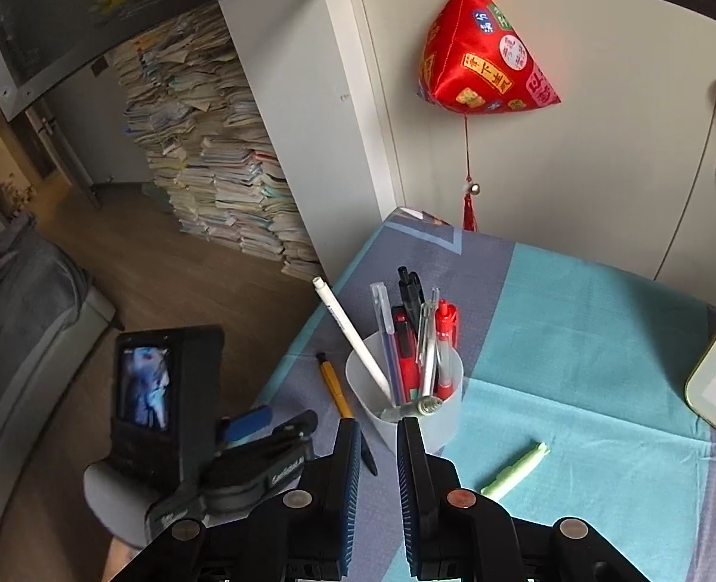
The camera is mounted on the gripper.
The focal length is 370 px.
(1) Which is the more distant of pixel (x=662, y=408) and pixel (x=184, y=160)? Format: JSON
Solution: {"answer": "pixel (x=184, y=160)"}
(2) the depth at pixel (x=171, y=211)? In cm, please. Format: JSON
Solution: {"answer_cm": 169.7}
(3) Camera distance of pixel (x=685, y=232)? In cm, please. Format: JSON
Solution: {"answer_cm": 41.4}
(4) At what distance from the camera does pixel (x=531, y=250) appear? In cm, please. Format: JSON
Solution: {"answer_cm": 39.6}
(5) Need depth of pixel (x=542, y=136) from the camera. In cm, please. Format: JSON
Solution: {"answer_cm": 48.0}
(6) Say the depth of pixel (x=652, y=482). In cm, please. Format: JSON
Solution: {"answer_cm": 20.1}
(7) Q: distance between pixel (x=184, y=160) and pixel (x=662, y=408)? In cm, please. Format: JSON
Solution: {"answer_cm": 145.3}
